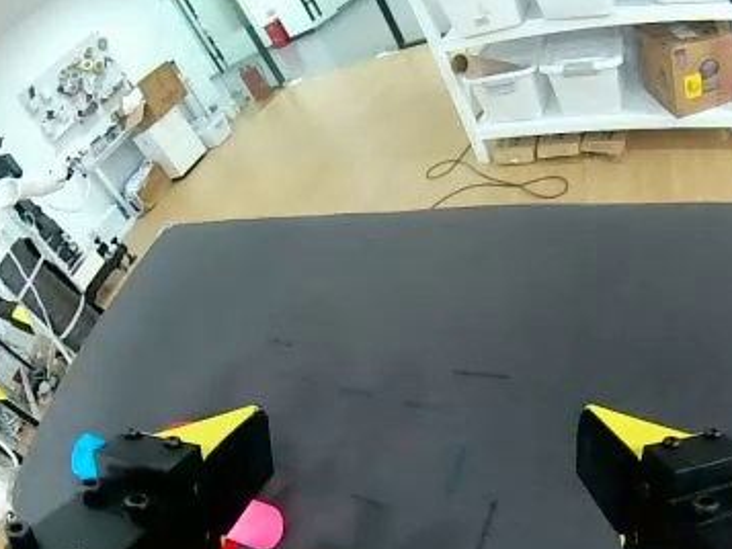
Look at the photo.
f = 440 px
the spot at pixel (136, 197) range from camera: 366cm.
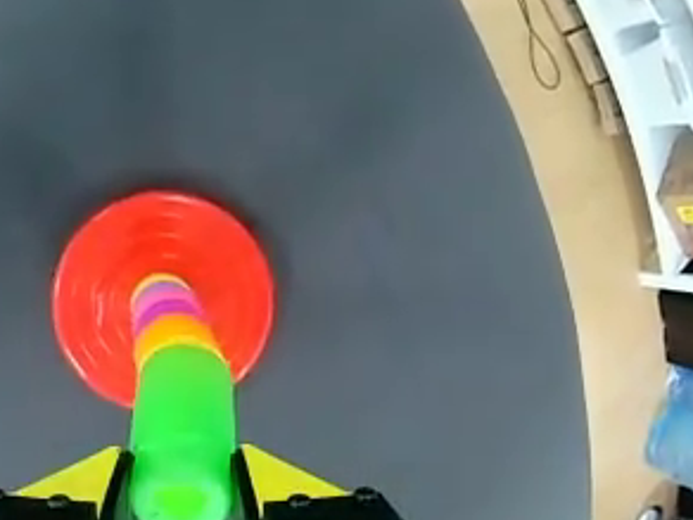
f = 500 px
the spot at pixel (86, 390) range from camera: 35cm.
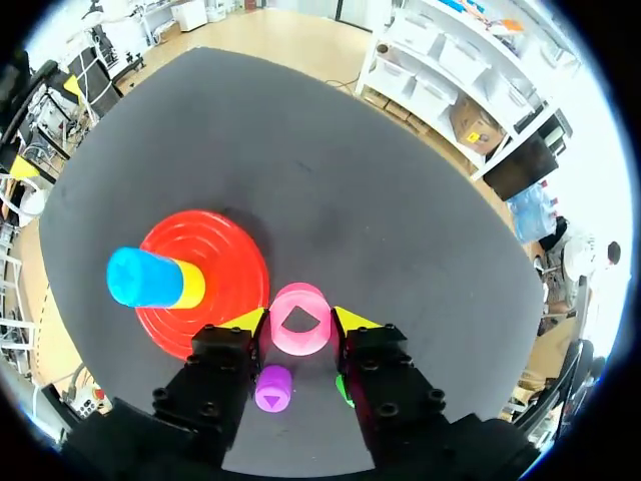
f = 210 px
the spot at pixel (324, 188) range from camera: 26cm.
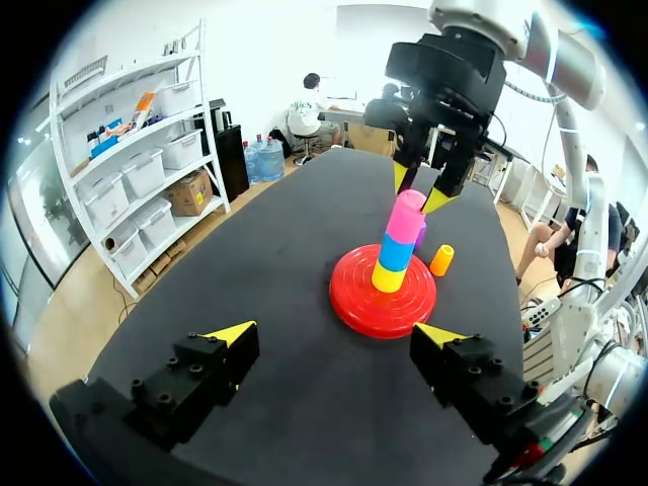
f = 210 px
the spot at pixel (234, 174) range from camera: 171cm.
